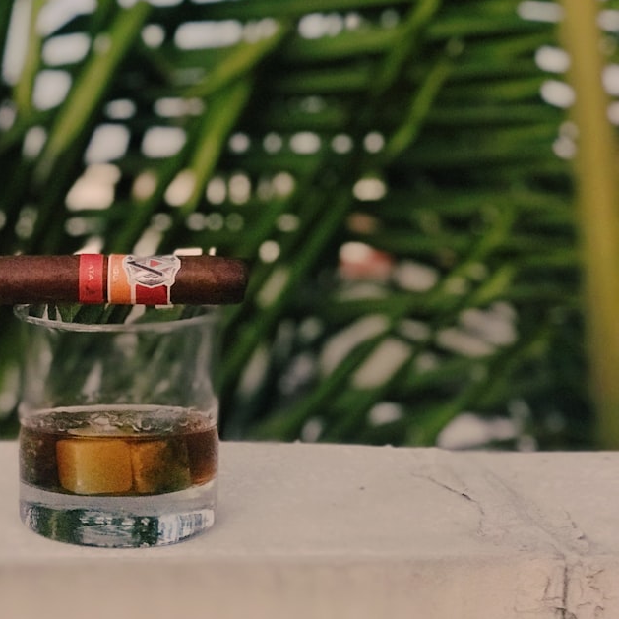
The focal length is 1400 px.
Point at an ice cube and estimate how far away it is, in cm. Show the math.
Pixel: (93, 465)
Endpoints: (55, 458), (132, 471)
Size in the image = sqrt((132 - 55)**2 + (471 - 458)**2) = 78 px
True size ~ 3.1 cm
Distance from the camera = focal length * true size / size in the image = 1400 * 3.1 / 78 = 55.6 cm
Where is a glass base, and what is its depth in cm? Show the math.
Pixel: (119, 517)
Endpoints: (21, 517), (214, 517)
Size in the image = 214 - 21 = 193 px
True size ~ 7.7 cm
Distance from the camera = focal length * true size / size in the image = 1400 * 7.7 / 193 = 55.9 cm
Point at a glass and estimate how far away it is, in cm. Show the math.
Pixel: (119, 423)
Endpoints: (115, 545), (121, 307)
Size in the image = sqrt((121 - 115)**2 + (545 - 307)**2) = 238 px
True size ~ 9.8 cm
Distance from the camera = focal length * true size / size in the image = 1400 * 9.8 / 238 = 57.6 cm
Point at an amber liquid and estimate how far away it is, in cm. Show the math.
Pixel: (117, 450)
Endpoints: (21, 452), (217, 448)
Size in the image = sqrt((217 - 21)**2 + (452 - 448)**2) = 196 px
True size ~ 7.9 cm
Distance from the camera = focal length * true size / size in the image = 1400 * 7.9 / 196 = 56.4 cm
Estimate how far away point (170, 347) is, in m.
0.596
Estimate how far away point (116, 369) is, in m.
0.609
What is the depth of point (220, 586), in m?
0.548
